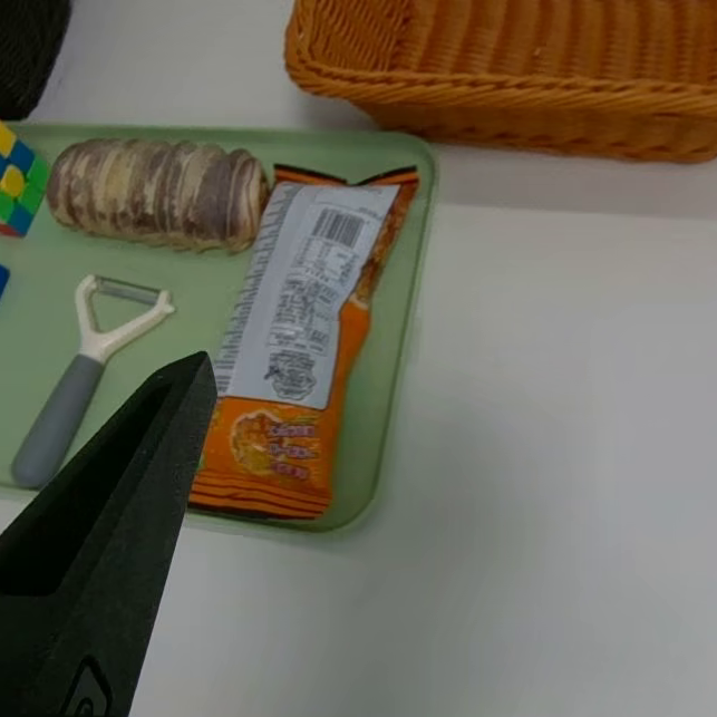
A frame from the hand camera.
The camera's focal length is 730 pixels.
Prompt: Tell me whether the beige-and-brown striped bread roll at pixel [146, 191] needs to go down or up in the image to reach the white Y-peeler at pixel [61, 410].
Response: down

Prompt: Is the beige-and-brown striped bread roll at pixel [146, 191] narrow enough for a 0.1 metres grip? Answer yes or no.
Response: Yes

